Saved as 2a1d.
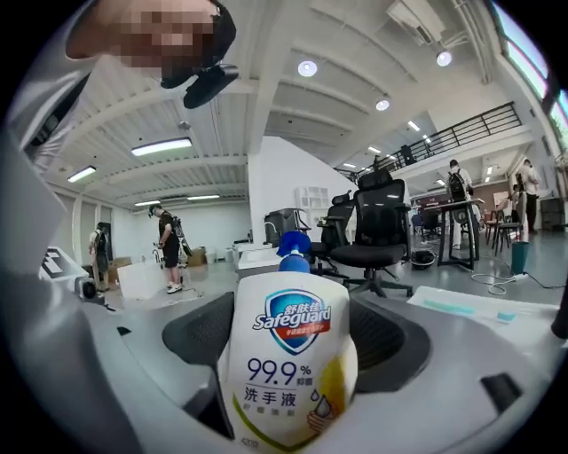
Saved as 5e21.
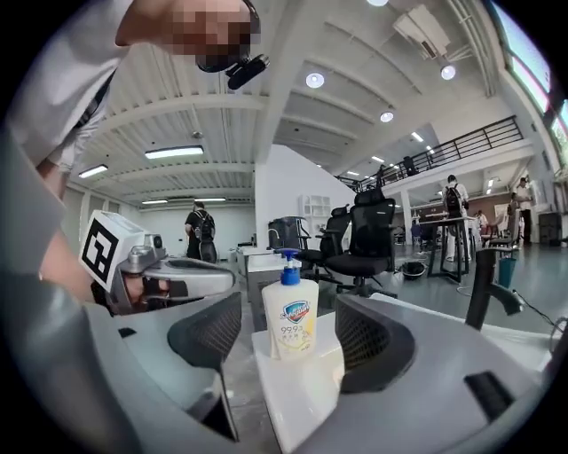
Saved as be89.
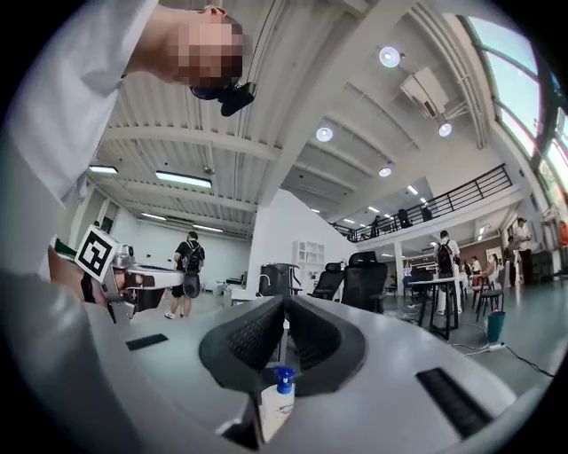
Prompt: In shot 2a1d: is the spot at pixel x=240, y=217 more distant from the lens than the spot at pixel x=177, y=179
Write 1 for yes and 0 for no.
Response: 1

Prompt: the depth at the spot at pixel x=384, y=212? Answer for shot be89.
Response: 700 centimeters

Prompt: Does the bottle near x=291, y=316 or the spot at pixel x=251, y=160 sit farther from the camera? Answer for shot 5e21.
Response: the spot at pixel x=251, y=160

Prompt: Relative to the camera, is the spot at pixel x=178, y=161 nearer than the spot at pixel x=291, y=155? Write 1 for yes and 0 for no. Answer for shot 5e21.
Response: 1

